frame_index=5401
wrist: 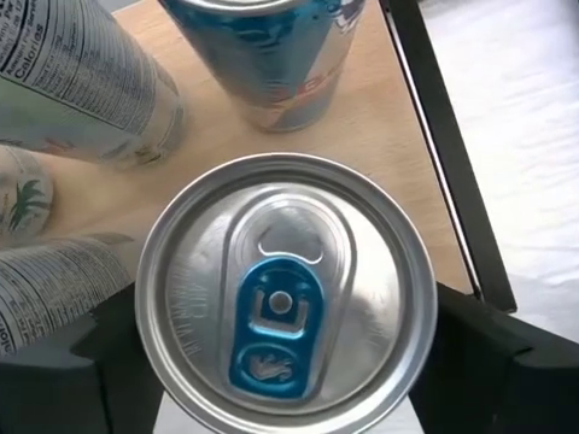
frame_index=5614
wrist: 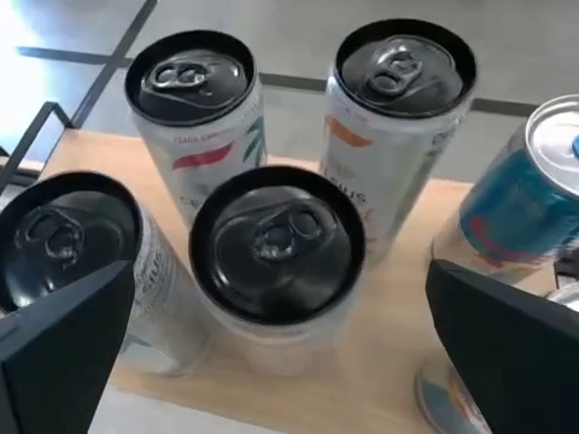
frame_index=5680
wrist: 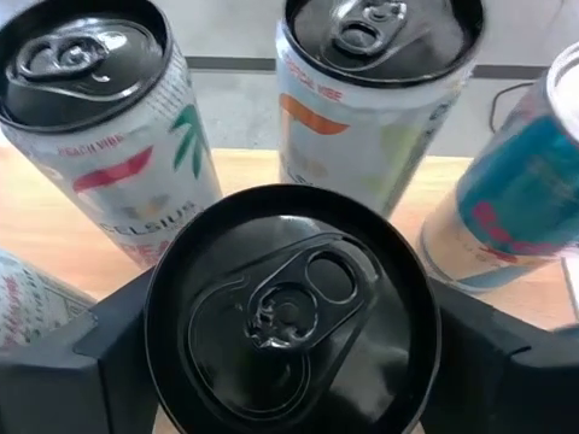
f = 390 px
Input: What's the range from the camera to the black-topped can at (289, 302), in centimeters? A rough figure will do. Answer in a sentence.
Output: In this image, the depth of the black-topped can at (289, 302) is roughly 8cm.
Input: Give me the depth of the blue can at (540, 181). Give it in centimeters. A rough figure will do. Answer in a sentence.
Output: From the lens, the blue can at (540, 181) is about 13cm away.
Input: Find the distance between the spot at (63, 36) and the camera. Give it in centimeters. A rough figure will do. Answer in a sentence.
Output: From where the picture was taken, the spot at (63, 36) is about 10cm away.
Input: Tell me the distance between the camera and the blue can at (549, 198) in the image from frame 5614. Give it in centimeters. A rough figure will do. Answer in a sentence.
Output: From the lens, the blue can at (549, 198) in the image from frame 5614 is about 16cm away.
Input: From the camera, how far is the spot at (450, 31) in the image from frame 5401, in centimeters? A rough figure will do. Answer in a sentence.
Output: Relative to the camera, the spot at (450, 31) in the image from frame 5401 sits at a depth of 35cm.
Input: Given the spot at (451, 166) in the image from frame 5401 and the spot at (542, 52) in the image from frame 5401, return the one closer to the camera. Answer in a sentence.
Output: Of the spot at (451, 166) in the image from frame 5401 and the spot at (542, 52) in the image from frame 5401, the lower depth value goes to the spot at (451, 166) in the image from frame 5401.
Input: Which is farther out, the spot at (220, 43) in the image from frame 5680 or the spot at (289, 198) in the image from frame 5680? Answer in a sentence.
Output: As for the spot at (220, 43) in the image from frame 5680 and the spot at (289, 198) in the image from frame 5680, the farther away is the spot at (220, 43) in the image from frame 5680.
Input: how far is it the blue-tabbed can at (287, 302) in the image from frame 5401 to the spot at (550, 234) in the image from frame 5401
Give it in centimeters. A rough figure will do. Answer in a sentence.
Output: distance from the blue-tabbed can at (287, 302) in the image from frame 5401 to the spot at (550, 234) in the image from frame 5401 is roughly 35cm
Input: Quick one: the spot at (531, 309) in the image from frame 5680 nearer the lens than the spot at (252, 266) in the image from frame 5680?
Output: Nope.
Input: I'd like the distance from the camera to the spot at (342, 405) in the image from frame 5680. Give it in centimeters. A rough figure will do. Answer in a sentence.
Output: The z-distance from the camera to the spot at (342, 405) in the image from frame 5680 is 8cm.
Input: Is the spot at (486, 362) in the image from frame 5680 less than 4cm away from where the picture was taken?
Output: Nope.
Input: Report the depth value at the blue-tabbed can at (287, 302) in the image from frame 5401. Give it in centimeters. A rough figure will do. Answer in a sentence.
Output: The blue-tabbed can at (287, 302) in the image from frame 5401 sits 8cm from the camera.
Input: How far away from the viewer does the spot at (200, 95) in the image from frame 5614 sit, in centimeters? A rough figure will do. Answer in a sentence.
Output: Measured from the camera, the spot at (200, 95) in the image from frame 5614 is 15cm away.
